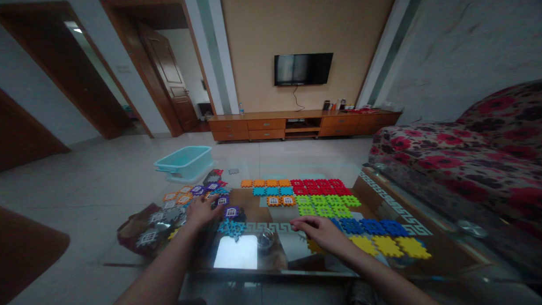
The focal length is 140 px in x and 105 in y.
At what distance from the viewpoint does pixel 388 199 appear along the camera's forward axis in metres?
0.551

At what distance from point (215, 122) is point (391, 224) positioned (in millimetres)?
2060

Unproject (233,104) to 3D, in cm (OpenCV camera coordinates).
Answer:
(-56.5, -93.1, 196.8)

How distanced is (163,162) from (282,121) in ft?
4.924

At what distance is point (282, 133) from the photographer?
194.6cm

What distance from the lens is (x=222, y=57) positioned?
1559 millimetres

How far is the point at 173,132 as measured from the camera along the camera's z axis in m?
2.499

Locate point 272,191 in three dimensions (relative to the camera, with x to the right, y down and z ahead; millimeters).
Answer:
(4, 215, 574)

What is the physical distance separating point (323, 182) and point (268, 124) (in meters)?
1.414

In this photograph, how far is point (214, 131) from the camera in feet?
6.539

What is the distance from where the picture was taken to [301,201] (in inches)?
20.67

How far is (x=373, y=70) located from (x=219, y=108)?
2.187 m

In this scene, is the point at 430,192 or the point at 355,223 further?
the point at 430,192

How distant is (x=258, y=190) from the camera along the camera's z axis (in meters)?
0.577

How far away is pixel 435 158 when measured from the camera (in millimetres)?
879

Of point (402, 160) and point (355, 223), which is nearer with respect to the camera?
point (355, 223)

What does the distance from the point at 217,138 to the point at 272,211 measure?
5.775 feet

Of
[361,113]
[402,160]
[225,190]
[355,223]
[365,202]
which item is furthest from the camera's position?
[361,113]

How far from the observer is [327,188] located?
59.0cm

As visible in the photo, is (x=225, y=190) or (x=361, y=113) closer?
(x=225, y=190)

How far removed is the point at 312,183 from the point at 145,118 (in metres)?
2.859

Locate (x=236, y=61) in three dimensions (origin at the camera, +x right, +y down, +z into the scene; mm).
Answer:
(-426, -1498, 1632)

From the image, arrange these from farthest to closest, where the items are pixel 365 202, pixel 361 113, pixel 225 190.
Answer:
pixel 361 113
pixel 365 202
pixel 225 190
